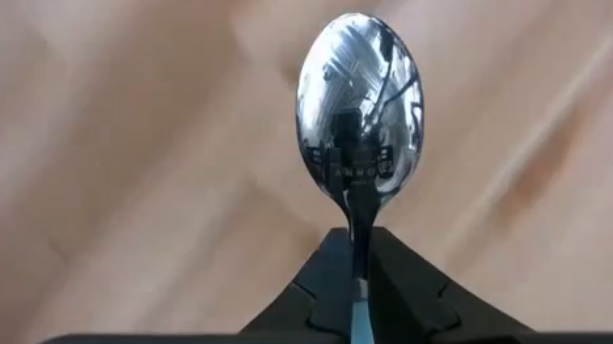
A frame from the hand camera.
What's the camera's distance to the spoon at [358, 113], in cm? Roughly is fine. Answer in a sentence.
The range from the camera to the spoon at [358, 113] is 9cm.
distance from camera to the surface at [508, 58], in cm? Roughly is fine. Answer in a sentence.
The surface at [508, 58] is at a depth of 18cm.
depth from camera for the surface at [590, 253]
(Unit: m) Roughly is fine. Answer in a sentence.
The depth of the surface at [590, 253] is 0.19m.
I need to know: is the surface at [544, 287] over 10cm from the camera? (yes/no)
Yes
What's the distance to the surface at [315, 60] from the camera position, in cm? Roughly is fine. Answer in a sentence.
The surface at [315, 60] has a depth from the camera of 10cm.
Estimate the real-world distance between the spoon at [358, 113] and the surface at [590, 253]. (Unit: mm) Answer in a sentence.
Measured point to point, the spoon at [358, 113] and the surface at [590, 253] are 161mm apart.
